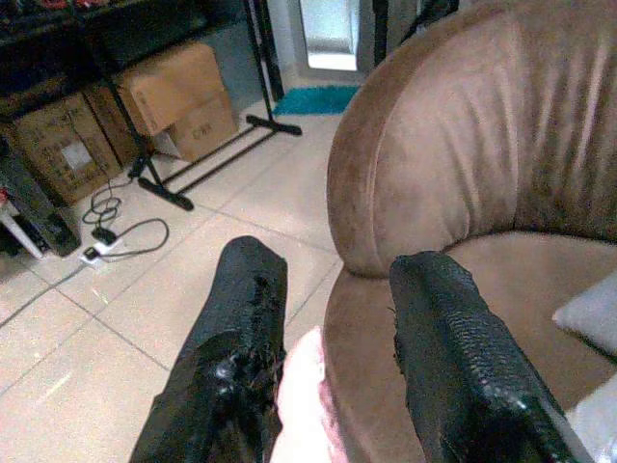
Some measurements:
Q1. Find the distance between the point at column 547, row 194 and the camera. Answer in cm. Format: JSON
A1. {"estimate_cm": 62}

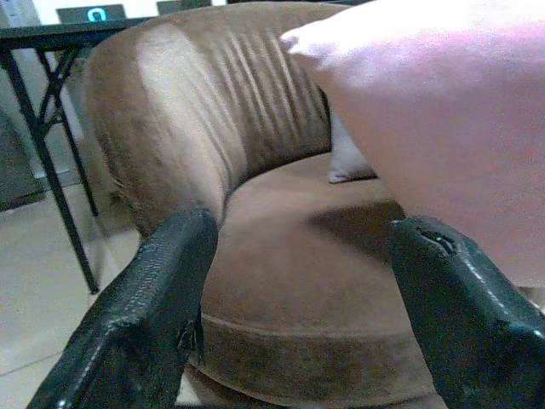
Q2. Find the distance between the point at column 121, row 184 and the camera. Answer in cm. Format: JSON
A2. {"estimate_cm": 47}

